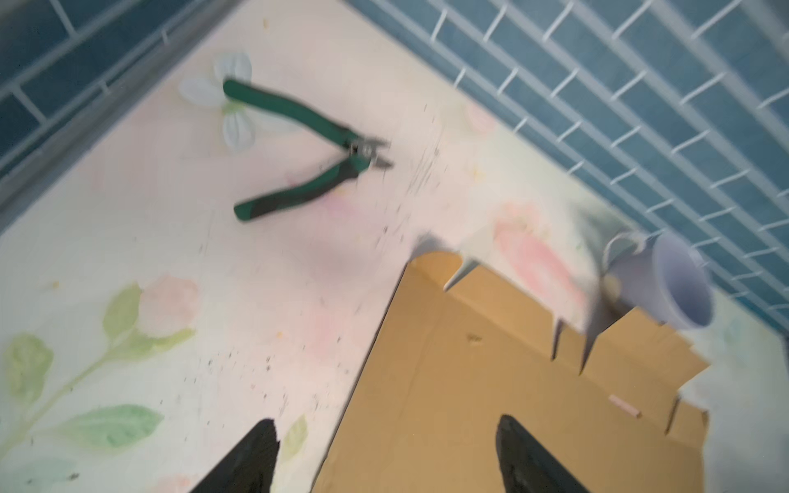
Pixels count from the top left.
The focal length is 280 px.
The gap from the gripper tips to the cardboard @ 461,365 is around 214 mm.
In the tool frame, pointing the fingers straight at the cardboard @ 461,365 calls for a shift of 79 mm to the right and 130 mm down.
